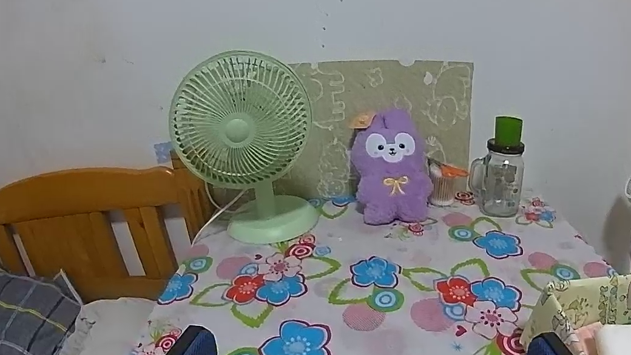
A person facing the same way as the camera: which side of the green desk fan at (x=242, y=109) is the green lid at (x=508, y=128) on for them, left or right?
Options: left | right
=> right
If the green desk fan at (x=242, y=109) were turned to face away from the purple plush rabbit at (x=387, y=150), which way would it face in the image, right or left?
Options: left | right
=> left
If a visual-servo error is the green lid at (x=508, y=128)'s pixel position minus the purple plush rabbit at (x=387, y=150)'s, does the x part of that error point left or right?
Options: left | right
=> right
